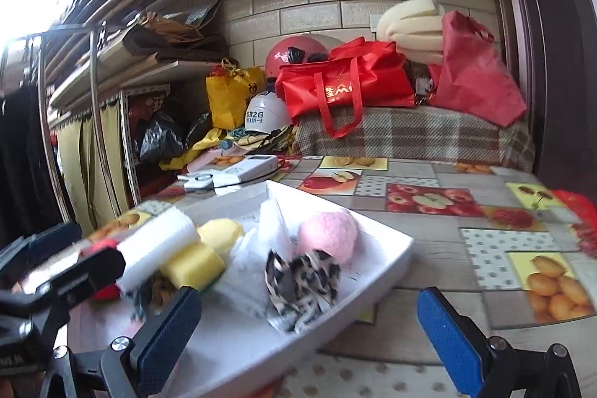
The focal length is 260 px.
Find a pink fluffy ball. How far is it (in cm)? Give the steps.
Position in the image: (331, 232)
Endpoints: (299, 227), (355, 240)
Size in pixels = √((355 - 299)² + (240 - 227)²) = 57 px
Physical size ≈ 5.7 cm
Distance = focal length × physical size / size in pixels = 260 × 5.7 / 57 = 26.0 cm
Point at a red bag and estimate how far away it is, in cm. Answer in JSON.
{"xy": [362, 71], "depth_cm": 62.4}
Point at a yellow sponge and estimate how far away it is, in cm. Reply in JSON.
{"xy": [196, 266], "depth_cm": 18.5}
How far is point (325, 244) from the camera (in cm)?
23.4
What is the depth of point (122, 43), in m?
0.52
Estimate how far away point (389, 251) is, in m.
0.24
